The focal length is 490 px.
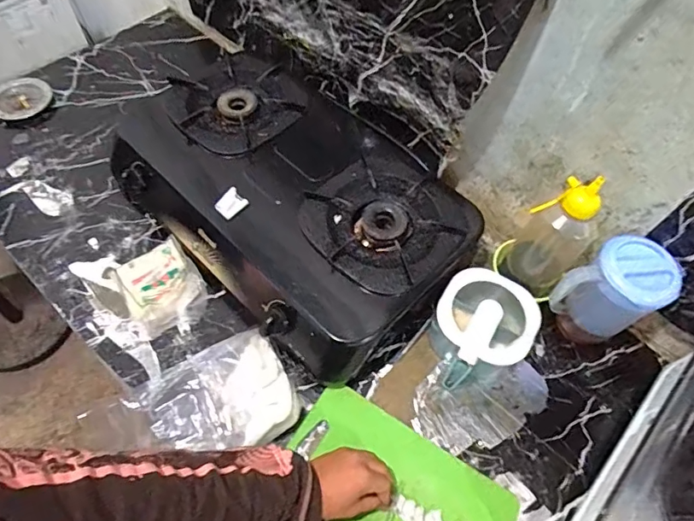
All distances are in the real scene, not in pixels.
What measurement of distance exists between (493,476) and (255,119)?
2.266ft

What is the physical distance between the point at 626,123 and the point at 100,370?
5.446 ft

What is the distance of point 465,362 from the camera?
668mm

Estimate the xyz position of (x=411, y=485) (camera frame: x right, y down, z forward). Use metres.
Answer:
(0.086, 0.302, 0.654)

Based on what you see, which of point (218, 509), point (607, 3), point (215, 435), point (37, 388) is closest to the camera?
point (218, 509)

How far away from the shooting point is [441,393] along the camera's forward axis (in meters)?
0.726

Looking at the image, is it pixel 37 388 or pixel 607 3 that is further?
pixel 37 388

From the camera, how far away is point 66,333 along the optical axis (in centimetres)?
164.8

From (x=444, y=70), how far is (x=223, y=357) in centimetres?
52.5

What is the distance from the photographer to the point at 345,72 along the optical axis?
87.5cm

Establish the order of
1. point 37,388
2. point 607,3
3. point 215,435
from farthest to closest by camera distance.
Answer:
point 37,388, point 215,435, point 607,3

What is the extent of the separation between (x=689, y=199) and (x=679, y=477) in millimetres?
331

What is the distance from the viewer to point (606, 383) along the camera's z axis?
755mm

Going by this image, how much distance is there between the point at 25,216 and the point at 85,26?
0.979 meters

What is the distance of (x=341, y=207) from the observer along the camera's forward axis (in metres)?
0.756

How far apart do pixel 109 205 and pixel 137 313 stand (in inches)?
10.60

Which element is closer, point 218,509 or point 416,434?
point 218,509

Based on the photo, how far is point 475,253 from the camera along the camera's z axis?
2.756ft

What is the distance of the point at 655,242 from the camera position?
0.664 metres

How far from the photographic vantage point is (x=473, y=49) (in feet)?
2.153

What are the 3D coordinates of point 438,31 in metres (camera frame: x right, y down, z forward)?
(0.128, -0.320, 0.680)

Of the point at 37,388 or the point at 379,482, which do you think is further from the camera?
the point at 37,388

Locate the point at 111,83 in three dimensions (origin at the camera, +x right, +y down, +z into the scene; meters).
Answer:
(-0.530, -0.399, 1.093)
